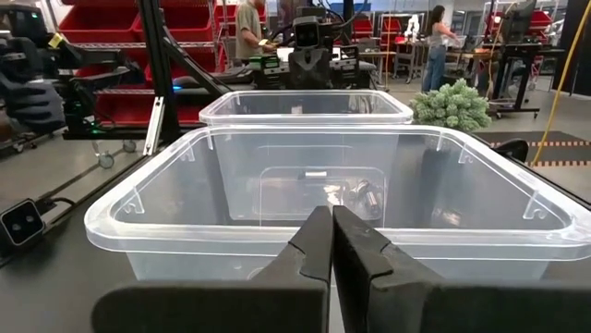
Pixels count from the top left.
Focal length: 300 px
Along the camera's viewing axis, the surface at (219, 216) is 31.8 centimetres out.
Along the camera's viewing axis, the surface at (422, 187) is 30.3 centimetres out.
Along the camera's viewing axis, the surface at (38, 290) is 29.6 centimetres out.
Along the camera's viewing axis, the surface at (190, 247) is 14.7 centimetres out.
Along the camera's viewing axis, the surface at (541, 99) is 464.5 centimetres out.
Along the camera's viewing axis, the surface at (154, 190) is 20.6 centimetres out.
